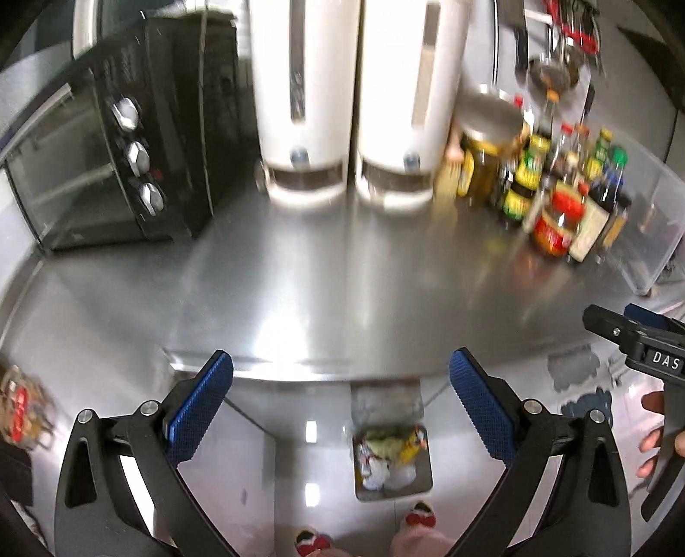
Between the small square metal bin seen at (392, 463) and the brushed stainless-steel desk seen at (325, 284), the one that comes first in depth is the brushed stainless-steel desk.
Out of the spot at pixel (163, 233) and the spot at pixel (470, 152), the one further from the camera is the spot at pixel (470, 152).
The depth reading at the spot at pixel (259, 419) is 0.532 m.
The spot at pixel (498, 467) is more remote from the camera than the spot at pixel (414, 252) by 0.352 m.
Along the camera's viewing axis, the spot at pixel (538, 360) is 0.257 m out.
